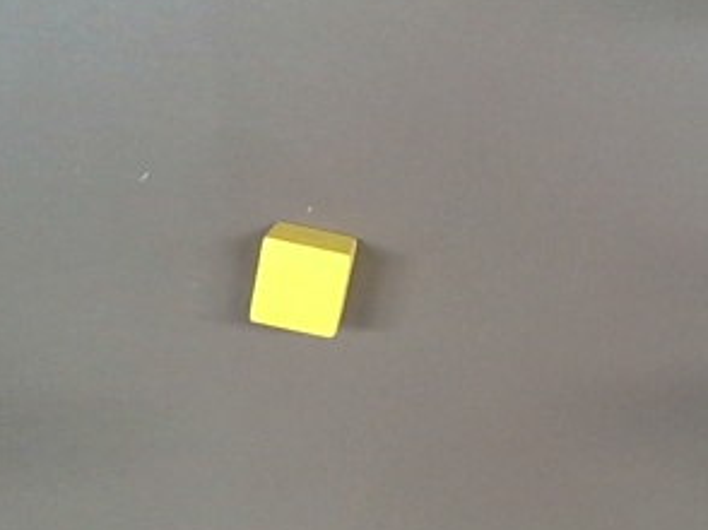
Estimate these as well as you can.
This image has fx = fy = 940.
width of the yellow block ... 5.0 cm
